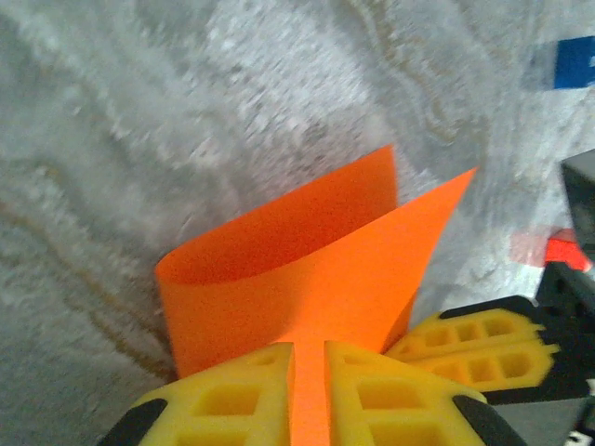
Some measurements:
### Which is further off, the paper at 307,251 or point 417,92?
That would be point 417,92.

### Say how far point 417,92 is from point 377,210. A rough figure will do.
They're about 2 in apart.

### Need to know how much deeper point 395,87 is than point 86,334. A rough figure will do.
Around 2 in, I think.

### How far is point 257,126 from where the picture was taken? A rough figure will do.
4 in or so.

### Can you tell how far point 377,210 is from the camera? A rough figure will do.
I'd say 5 in.

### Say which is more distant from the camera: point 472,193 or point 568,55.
I'd go with point 568,55.

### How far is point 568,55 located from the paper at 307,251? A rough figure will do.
Just about 10 in.

